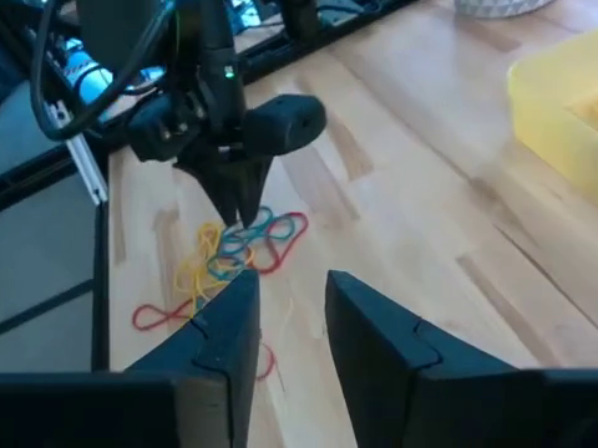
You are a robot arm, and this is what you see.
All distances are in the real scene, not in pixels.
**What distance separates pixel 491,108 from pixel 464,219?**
about 14.8 centimeters

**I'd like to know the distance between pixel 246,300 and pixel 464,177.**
about 35.1 centimeters

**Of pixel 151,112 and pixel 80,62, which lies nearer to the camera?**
pixel 151,112

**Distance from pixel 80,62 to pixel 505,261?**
about 56.8 centimeters

